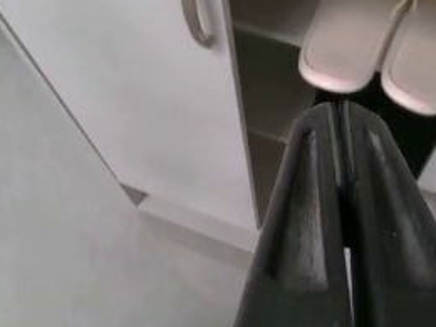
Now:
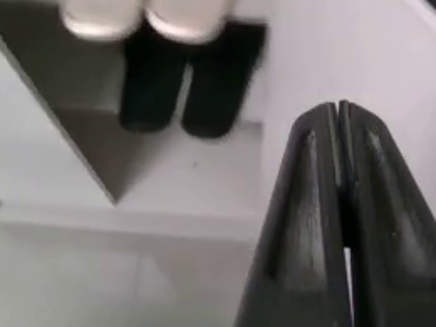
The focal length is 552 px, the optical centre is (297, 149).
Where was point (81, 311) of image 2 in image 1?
[196, 320]
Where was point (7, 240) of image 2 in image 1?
[143, 229]
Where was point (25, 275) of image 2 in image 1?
[155, 270]
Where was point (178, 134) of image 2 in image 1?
hidden
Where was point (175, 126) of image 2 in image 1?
hidden
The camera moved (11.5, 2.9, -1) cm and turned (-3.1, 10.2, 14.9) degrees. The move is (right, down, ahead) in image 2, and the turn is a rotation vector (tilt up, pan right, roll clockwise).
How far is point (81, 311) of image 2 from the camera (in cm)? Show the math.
Match in image 1: (196, 320)
Lens distortion: small
Corrected for the turn = (196, 320) rotated by (3.1, -10.2, -14.9) degrees = (140, 328)
Shift in x = 140 − 81 = 59 px
Pixels from centre = 140 − 297 = -157 px
Depth = (focal length × move right − pixels from centre × move ahead) / shift = (552 × 11.5 − (-157) × (-1)) / 59 = (6348 − 157) / 59 = 6191 / 59 = 104.9 cm
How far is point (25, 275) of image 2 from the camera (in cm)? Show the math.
Match in image 1: (155, 270)
Lens distortion: small
Corrected for the turn = (155, 270) rotated by (3.1, -10.2, -14.9) degrees = (83, 292)
Shift in x = 83 − 25 = 58 px
Pixels from centre = 83 − 297 = -214 px
Depth = (focal length × move right − pixels from centre × move ahead) / shift = (552 × 11.5 − (-214) × (-1)) / 58 = (6348 − 214) / 58 = 6134 / 58 = 105.8 cm
